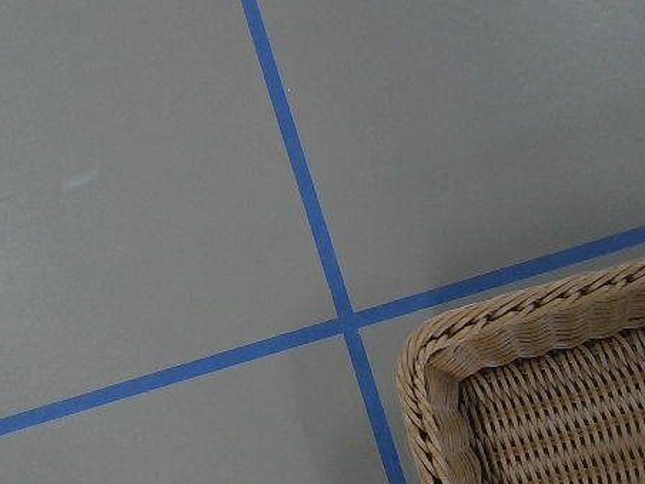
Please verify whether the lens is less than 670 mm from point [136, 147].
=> yes
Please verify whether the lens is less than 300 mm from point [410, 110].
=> no
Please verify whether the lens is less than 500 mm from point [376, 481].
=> yes
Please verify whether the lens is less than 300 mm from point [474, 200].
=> no
